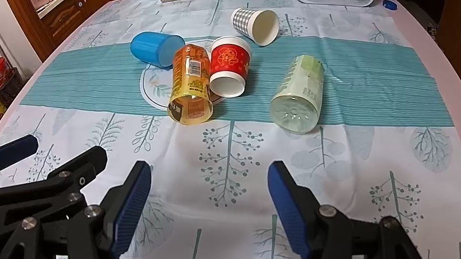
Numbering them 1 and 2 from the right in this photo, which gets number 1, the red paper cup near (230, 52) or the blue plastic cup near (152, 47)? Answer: the red paper cup
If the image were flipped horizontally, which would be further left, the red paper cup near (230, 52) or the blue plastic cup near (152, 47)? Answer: the red paper cup
